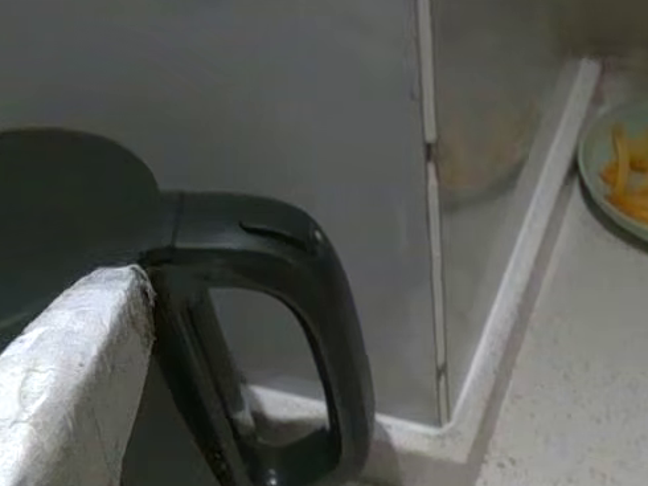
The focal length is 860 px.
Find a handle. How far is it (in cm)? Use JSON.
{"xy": [251, 245], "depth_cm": 28.1}
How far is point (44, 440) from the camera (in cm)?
9.9
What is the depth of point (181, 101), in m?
0.34
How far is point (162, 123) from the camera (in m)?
0.35
